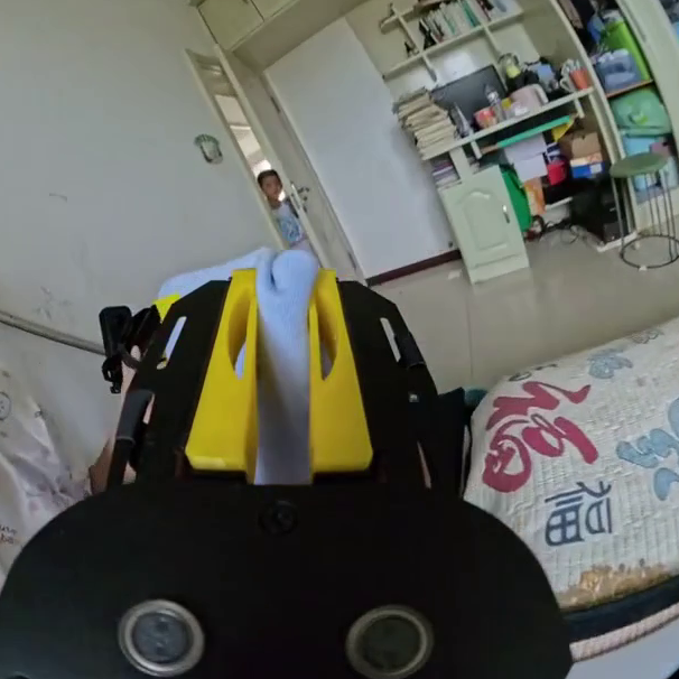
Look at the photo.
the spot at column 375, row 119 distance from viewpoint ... 3.54 m
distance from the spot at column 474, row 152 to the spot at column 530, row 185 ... 0.79 m
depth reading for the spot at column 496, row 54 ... 2.53 m
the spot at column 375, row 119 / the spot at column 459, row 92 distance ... 1.20 m
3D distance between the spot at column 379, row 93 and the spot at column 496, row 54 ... 1.63 m
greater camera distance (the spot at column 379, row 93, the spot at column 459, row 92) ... the spot at column 379, row 93
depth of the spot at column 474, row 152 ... 2.82 m
